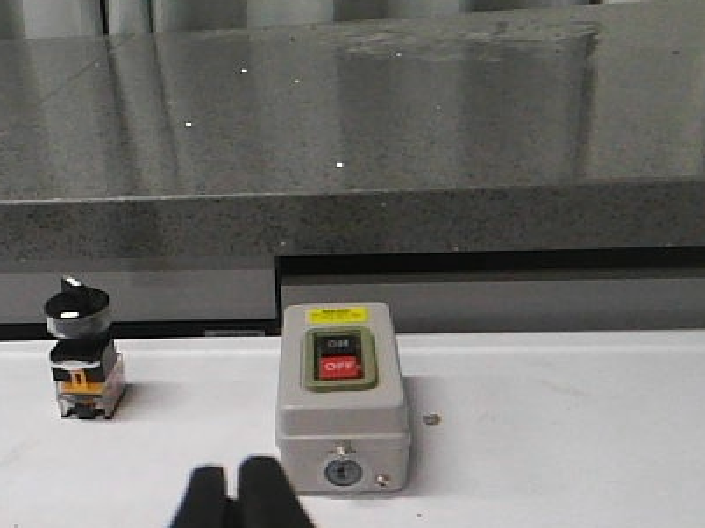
Measured across, the grey control box comes to 5.6 cm.
The photo places the grey control box at a depth of 38.1 cm.
